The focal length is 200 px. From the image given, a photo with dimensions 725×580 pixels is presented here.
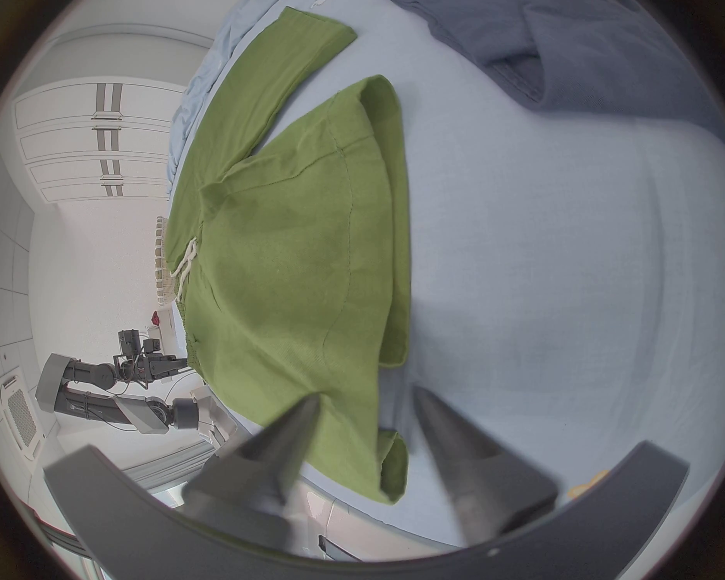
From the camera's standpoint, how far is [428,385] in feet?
0.280

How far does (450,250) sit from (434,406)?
0.223ft

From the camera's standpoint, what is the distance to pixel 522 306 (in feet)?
0.196

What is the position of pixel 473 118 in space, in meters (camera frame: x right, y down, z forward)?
(0.044, -0.068, 0.058)

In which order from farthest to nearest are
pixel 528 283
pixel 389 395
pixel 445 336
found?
pixel 389 395
pixel 445 336
pixel 528 283

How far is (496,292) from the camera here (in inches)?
2.56

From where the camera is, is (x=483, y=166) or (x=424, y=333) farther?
(x=424, y=333)

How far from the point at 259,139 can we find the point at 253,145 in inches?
0.43

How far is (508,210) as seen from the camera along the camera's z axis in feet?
0.192

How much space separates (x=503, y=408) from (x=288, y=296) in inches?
4.99

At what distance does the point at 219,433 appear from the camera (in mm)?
321

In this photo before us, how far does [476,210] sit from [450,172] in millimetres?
19

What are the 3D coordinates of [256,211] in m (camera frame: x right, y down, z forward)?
(-0.081, -0.060, 0.138)

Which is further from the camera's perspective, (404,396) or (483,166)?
(404,396)

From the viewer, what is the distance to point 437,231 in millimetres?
75

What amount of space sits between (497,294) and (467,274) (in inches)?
0.52

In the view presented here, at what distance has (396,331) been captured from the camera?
0.093 meters

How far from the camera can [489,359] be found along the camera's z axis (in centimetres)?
6.8

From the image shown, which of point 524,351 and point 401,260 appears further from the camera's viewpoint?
point 401,260

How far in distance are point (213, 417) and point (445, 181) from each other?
1.922ft

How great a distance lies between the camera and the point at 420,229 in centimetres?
7.9

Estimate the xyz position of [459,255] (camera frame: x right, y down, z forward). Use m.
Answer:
(0.037, -0.013, 0.071)

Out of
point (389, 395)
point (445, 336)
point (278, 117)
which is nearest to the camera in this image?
point (445, 336)
